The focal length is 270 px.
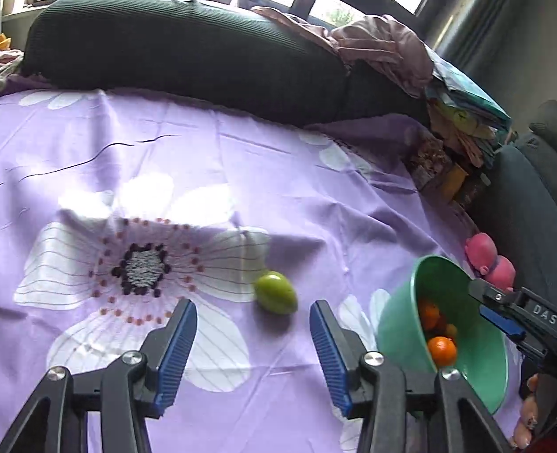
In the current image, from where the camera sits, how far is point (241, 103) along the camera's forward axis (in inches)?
20.09

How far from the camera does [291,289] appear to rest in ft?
0.782

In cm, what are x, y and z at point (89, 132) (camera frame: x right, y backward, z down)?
(-26.4, -29.8, -13.8)

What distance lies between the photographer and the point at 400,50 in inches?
19.73

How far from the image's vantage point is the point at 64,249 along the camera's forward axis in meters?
0.177

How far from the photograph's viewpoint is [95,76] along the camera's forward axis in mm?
384

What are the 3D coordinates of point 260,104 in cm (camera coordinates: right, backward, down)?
(-3.4, -52.4, -25.4)

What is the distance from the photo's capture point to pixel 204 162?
1.090ft

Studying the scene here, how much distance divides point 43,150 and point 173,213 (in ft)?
0.741

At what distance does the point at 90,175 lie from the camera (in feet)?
0.835

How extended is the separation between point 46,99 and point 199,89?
0.304 m

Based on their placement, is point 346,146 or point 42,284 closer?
point 42,284

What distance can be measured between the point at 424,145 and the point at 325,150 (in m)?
0.295

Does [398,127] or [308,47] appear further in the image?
[398,127]

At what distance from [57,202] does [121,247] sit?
82 millimetres

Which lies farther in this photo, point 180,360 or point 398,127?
point 398,127

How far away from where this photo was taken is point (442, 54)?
2.972ft
